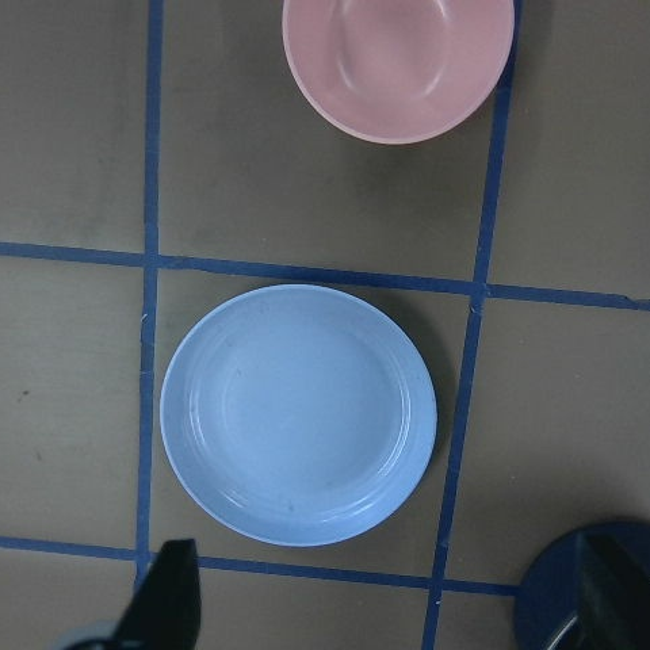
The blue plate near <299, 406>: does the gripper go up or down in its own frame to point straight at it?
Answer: It's down.
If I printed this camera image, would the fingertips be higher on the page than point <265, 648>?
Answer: Yes.
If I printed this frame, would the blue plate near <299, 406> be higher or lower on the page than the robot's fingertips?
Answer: In the frame, the blue plate near <299, 406> appears higher than the robot's fingertips.
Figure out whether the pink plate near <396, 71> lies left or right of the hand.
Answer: My answer: right.
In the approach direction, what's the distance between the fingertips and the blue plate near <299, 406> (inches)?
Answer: Roughly 12.2 inches.
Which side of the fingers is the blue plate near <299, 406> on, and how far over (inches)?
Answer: Around 1.7 inches to the left.
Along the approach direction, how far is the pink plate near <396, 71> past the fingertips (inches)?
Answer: Still 10.9 inches.
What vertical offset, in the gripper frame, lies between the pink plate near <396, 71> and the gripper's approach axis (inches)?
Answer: That's 7.8 inches up, gripper frame.
